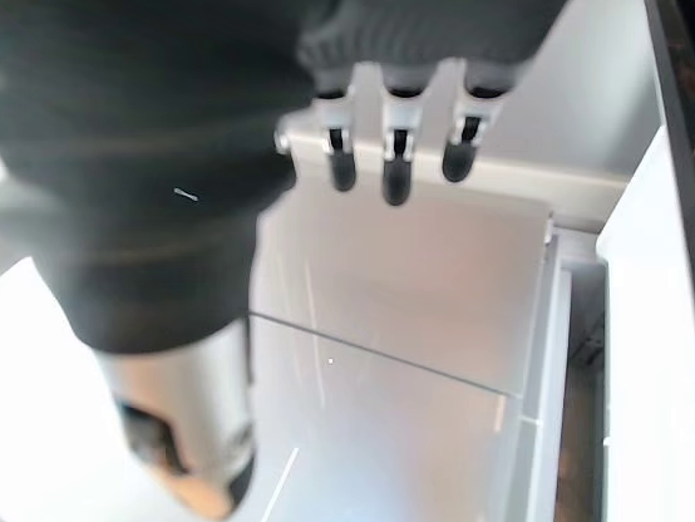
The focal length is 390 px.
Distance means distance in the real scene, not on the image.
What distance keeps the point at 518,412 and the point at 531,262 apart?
13.49 inches

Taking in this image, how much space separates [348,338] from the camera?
28.04 inches

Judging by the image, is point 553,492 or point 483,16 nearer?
point 483,16

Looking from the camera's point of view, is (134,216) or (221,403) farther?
(221,403)

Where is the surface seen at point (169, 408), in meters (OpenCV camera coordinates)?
(-0.034, 0.029, 0.075)

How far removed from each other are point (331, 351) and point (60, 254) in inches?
25.71

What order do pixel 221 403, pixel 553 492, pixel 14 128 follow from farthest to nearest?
pixel 553 492 → pixel 221 403 → pixel 14 128

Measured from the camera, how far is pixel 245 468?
96 millimetres

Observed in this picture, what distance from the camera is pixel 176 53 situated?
0.048 meters

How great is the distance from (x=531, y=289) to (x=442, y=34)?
807 millimetres

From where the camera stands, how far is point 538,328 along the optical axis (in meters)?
0.751

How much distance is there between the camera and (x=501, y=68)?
0.303ft

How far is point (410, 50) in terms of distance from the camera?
71mm

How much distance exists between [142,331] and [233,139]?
0.036m

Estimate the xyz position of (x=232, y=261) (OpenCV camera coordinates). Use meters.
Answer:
(-0.020, 0.000, 0.069)

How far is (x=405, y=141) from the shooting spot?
17.7 cm

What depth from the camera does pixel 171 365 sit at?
71mm

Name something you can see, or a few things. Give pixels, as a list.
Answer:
- bare steel panel (387,343)
